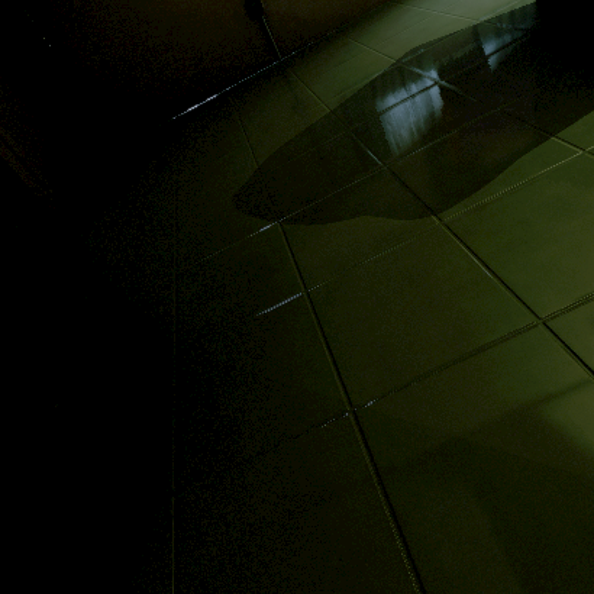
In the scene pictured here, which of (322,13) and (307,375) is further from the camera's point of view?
(322,13)

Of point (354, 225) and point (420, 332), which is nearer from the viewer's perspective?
point (420, 332)

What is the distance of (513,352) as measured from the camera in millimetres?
1109

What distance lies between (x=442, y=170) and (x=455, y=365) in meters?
0.88

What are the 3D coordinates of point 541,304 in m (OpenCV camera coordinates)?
(0.60, 0.02, 1.16)

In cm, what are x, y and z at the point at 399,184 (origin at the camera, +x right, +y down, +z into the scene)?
(40, -44, 177)

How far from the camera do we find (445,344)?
1200 mm

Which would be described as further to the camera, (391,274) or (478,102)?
(478,102)

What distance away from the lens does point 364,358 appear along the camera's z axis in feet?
4.18

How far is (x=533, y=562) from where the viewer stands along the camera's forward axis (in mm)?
837

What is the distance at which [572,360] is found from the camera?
1.04 meters

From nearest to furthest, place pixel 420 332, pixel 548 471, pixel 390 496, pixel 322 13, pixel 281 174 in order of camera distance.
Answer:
pixel 548 471
pixel 390 496
pixel 420 332
pixel 281 174
pixel 322 13

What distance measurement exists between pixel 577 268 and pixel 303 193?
115 cm

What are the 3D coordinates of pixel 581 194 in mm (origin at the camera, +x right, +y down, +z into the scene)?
(832, -302, 1354)

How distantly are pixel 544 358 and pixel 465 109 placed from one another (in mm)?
1308

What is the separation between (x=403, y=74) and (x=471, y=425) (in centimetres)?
210

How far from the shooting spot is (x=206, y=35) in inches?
139

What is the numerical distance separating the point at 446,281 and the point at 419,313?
0.44 ft

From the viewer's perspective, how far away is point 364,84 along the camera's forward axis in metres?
2.61

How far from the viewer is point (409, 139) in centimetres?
197

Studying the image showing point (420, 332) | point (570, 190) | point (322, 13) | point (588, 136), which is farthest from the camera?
point (322, 13)

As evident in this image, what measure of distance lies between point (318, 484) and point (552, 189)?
1.11 meters

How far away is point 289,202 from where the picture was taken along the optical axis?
2026mm
